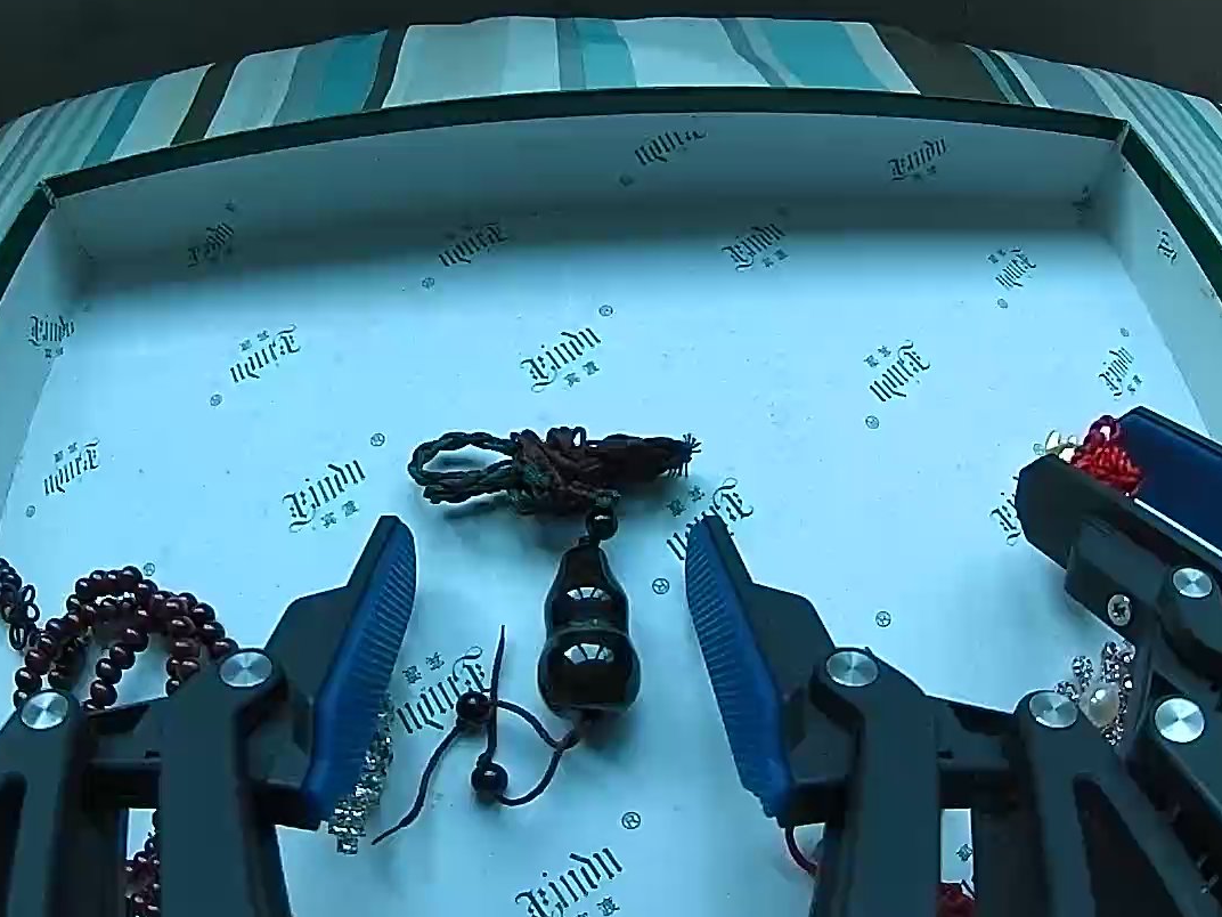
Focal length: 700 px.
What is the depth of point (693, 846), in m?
0.098
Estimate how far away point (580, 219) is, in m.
0.182
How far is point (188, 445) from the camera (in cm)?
15.0
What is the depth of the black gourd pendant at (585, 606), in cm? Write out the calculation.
Physical size ≈ 1.4 cm
Edge pixels: (544, 606), (628, 606)
Size in pixels = 628 - 544 = 84 px
Depth = focal length · physical size / size in pixels = 700 · 1.4 / 84 = 11.7 cm
